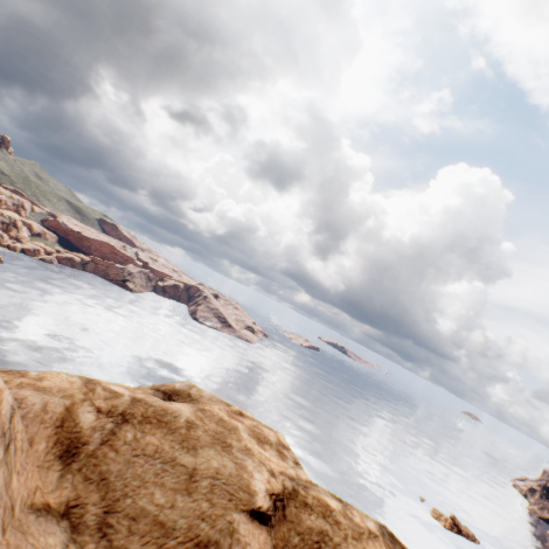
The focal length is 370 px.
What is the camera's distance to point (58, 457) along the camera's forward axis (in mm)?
3854

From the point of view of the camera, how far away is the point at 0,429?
2932mm

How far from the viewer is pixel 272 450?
4.87 meters

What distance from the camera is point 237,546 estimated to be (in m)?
3.24

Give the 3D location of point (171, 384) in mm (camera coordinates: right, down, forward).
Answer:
(-1757, 1965, 6671)

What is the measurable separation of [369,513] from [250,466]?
75977 millimetres

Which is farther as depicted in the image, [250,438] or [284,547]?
[250,438]

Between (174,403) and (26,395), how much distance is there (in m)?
1.68

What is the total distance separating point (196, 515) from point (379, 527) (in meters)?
2.07

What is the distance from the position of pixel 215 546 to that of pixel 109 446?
5.43 ft

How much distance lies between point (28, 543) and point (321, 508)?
2692 millimetres

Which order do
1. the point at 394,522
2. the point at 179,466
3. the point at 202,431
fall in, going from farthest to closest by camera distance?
the point at 394,522
the point at 202,431
the point at 179,466

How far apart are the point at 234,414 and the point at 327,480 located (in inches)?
3000

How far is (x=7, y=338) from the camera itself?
69905 millimetres

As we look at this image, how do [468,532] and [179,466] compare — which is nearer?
[179,466]

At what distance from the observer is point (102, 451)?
4086 millimetres

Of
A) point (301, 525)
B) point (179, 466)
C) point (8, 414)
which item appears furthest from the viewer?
point (179, 466)

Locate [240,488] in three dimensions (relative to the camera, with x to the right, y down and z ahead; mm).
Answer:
(-334, 2248, 3891)

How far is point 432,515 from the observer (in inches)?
2981

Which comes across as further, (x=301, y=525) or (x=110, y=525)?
(x=301, y=525)

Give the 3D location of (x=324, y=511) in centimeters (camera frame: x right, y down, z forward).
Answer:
(56, 261, 402)

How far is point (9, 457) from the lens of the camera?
295 cm

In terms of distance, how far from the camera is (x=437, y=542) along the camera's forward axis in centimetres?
6607
